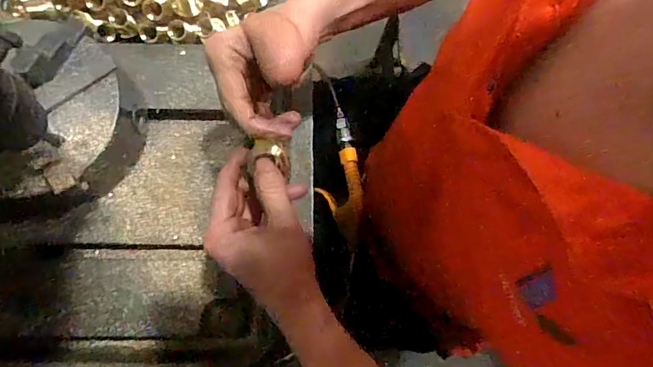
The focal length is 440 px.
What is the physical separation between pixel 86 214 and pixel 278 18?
28.8 centimetres

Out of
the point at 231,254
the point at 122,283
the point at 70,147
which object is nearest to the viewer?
the point at 231,254

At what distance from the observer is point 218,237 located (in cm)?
29.5

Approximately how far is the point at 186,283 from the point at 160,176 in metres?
0.110

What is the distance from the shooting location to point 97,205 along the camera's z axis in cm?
44.2

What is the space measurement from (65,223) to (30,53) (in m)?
0.165

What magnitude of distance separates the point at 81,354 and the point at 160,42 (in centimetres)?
33.0

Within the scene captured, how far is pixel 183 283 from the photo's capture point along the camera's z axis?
42.9 centimetres

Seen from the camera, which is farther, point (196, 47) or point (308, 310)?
point (196, 47)

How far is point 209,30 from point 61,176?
218 millimetres

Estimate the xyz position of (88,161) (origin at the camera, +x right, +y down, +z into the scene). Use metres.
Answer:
(-0.206, -0.019, 0.379)

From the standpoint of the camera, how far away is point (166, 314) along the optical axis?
424mm

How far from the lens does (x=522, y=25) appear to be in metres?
0.215

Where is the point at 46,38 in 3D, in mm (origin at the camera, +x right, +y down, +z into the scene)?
(-239, -124, 375)

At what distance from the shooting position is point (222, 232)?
0.980 ft

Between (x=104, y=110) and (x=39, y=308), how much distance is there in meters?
0.216

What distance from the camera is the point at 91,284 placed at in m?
0.430

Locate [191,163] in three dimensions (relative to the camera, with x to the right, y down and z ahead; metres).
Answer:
(-0.138, -0.021, 0.449)

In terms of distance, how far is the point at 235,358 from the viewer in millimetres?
442

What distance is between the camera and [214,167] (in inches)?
17.63

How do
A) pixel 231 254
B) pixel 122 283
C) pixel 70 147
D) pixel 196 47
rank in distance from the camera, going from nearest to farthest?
pixel 231 254 < pixel 70 147 < pixel 122 283 < pixel 196 47

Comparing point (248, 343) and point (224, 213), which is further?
point (248, 343)

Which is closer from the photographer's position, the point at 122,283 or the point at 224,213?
the point at 224,213
